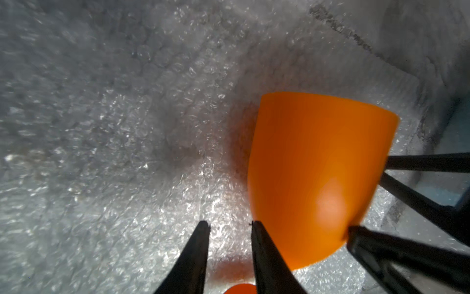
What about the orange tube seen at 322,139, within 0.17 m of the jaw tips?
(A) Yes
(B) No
(A) Yes
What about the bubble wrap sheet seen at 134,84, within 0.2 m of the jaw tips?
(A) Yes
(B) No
(A) Yes
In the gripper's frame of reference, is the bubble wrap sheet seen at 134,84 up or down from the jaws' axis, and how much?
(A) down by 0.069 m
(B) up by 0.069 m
(B) up by 0.069 m
